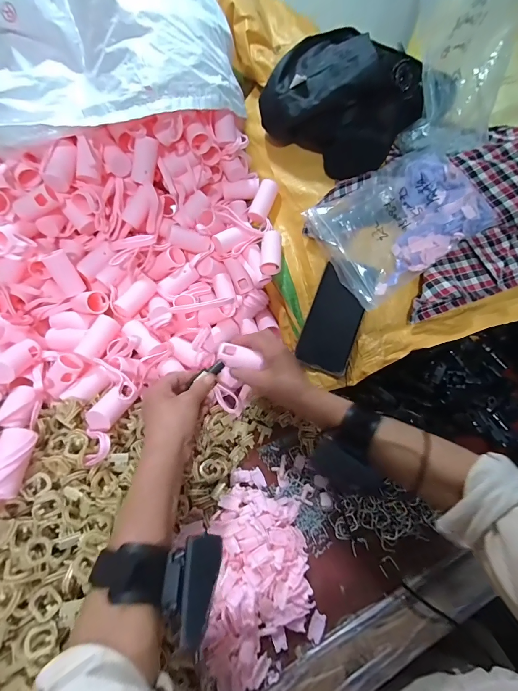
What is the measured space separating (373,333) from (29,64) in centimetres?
59.2

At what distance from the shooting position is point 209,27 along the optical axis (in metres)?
0.452

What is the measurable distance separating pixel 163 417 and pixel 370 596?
301 mm

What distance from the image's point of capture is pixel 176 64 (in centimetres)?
40.0

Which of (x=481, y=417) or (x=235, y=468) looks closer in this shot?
(x=235, y=468)

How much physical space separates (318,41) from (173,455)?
2.044ft

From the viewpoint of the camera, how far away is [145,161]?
0.451 metres

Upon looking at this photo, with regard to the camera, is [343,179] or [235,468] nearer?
[235,468]

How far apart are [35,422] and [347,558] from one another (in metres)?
0.386

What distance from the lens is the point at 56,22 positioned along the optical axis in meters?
0.404

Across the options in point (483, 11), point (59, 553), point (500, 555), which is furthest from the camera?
point (483, 11)

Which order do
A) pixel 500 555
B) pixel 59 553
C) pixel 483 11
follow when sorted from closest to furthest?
pixel 500 555 < pixel 59 553 < pixel 483 11

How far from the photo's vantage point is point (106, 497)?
33.7 centimetres

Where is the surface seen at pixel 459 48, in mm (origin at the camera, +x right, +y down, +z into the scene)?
(276, -409, 441)

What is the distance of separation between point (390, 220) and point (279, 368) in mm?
260

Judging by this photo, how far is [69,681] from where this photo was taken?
190mm

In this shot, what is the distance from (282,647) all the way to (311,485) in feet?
0.512

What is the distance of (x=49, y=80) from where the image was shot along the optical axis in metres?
0.414

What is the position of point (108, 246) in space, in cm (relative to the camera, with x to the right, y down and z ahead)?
(-22.6, -14.9, 48.0)

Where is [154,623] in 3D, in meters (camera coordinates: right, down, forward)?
(-0.073, 0.194, 0.231)

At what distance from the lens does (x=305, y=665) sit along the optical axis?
0.317 metres

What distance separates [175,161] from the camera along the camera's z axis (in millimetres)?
477
